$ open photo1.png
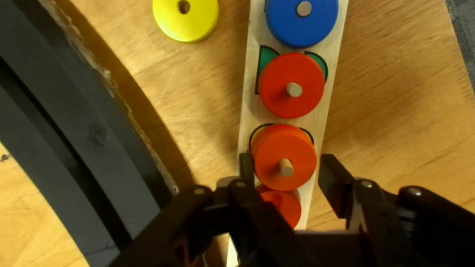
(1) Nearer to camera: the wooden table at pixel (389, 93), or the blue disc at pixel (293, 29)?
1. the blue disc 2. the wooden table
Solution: 1
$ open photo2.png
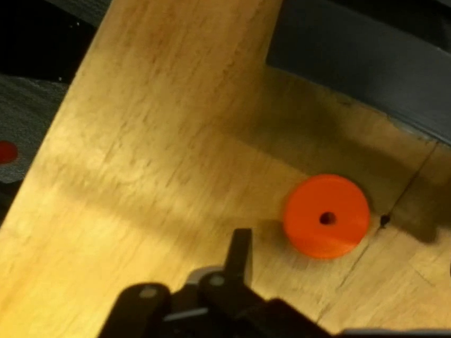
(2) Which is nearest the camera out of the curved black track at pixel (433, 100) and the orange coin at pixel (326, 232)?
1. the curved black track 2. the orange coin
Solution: 1
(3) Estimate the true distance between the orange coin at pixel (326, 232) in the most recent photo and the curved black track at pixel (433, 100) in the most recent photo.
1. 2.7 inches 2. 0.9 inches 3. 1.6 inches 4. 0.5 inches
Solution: 1
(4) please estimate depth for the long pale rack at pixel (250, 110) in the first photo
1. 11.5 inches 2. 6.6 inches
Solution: 2
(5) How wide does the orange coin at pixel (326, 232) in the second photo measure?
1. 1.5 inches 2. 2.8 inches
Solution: 1
